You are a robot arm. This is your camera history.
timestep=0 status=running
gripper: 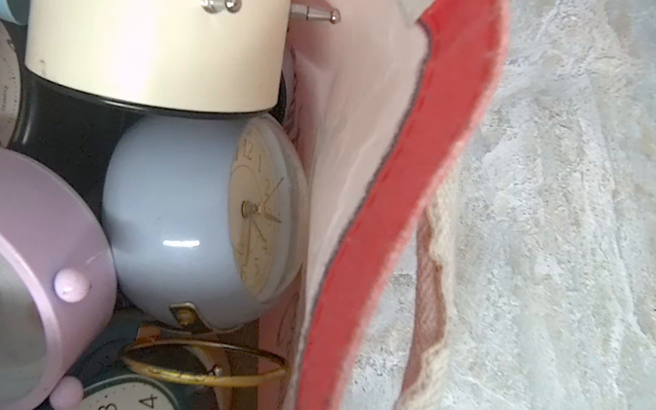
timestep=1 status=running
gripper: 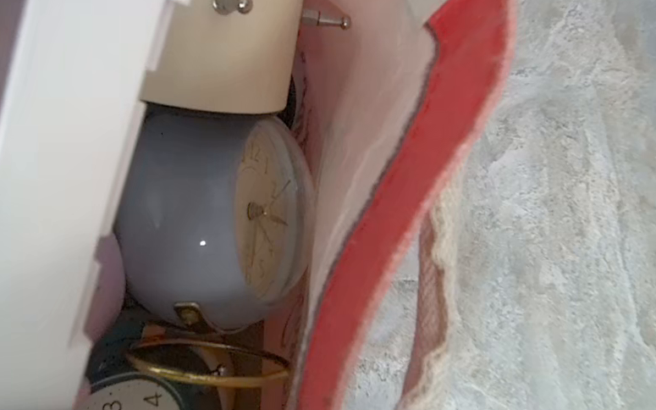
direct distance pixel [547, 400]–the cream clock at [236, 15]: 27 cm
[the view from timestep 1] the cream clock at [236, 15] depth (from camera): 17 cm
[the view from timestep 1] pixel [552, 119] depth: 35 cm
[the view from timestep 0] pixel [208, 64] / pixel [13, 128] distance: 9 cm
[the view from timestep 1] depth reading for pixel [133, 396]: 22 cm
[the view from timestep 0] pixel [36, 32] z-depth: 18 cm
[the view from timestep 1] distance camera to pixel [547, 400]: 33 cm
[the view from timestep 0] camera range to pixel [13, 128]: 21 cm
